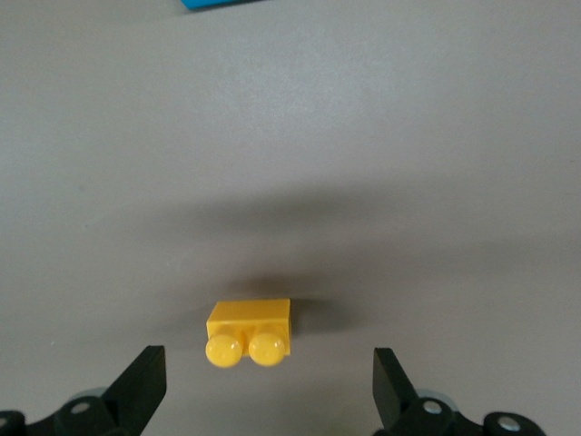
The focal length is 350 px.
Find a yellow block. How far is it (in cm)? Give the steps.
Position in the image: (250, 331)
Endpoints: (207, 333), (290, 332)
Size in the image = √((290 − 207)² + (333 − 332)²) = 83 px
Actual size ≈ 6.2 cm
Distance from the camera = focal length × actual size ÷ size in the image = 350 × 6.2 ÷ 83 = 26.1 cm
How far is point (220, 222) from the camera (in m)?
0.285
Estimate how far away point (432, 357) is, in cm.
30.7
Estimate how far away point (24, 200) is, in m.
0.283
